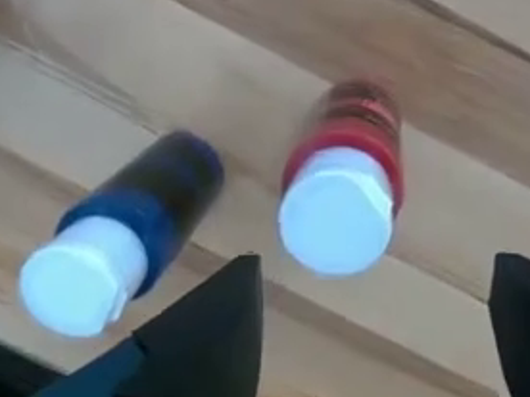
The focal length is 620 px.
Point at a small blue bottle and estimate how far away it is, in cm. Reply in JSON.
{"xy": [125, 229], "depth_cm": 17.5}
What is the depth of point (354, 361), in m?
0.276
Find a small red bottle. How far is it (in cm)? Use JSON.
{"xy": [342, 179], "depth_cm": 14.4}
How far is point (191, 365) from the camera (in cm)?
6.4
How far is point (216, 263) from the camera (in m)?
0.267
